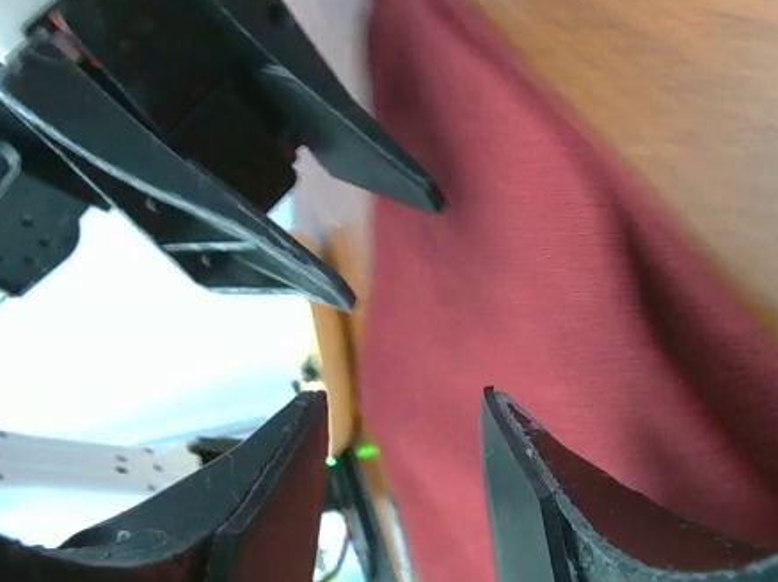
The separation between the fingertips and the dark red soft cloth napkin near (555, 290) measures 5.6 centimetres.
